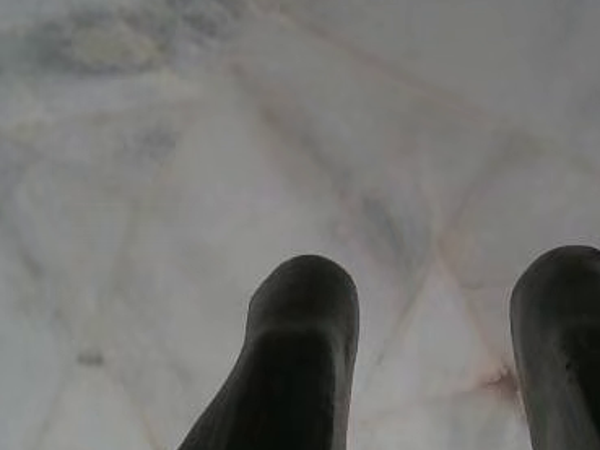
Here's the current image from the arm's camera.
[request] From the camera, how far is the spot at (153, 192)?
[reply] 69.2 centimetres
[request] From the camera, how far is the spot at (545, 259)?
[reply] 9.3 centimetres
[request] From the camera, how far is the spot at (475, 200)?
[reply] 59.3 centimetres
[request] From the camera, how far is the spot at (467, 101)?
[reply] 59.6 centimetres
